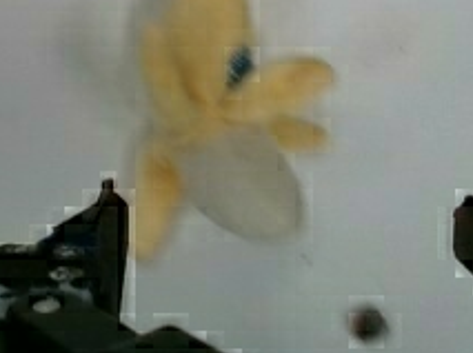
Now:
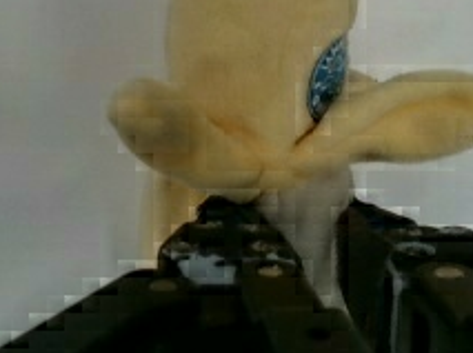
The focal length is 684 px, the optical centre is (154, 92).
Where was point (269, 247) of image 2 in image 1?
on the gripper
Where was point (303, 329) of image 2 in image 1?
on the gripper
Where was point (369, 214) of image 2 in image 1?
on the gripper
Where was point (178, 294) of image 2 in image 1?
on the gripper
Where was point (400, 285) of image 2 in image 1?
on the gripper
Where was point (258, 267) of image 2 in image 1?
on the gripper
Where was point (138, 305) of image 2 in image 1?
on the gripper
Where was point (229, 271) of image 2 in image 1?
on the gripper
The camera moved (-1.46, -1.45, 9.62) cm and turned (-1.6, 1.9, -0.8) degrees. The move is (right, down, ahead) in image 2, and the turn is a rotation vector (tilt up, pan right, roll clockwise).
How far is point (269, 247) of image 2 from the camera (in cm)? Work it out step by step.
In image 1: it moves with the camera, so can't triangulate
Depth ≈ 12.7 cm
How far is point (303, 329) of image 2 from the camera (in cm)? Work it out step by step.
In image 1: it moves with the camera, so can't triangulate
Depth ≈ 8.8 cm
